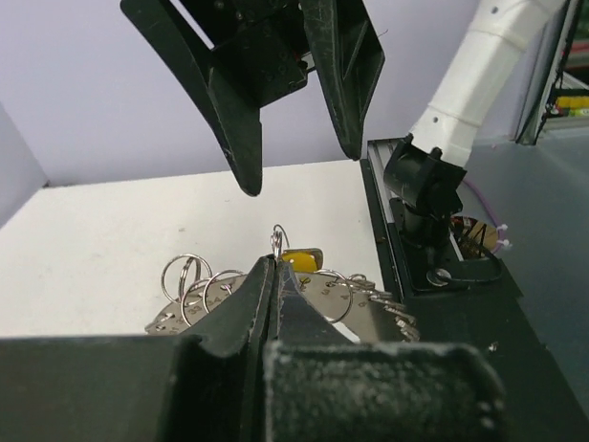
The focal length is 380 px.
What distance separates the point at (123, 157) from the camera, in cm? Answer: 82.0
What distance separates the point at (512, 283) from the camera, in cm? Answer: 47.1
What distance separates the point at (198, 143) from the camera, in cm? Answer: 79.3
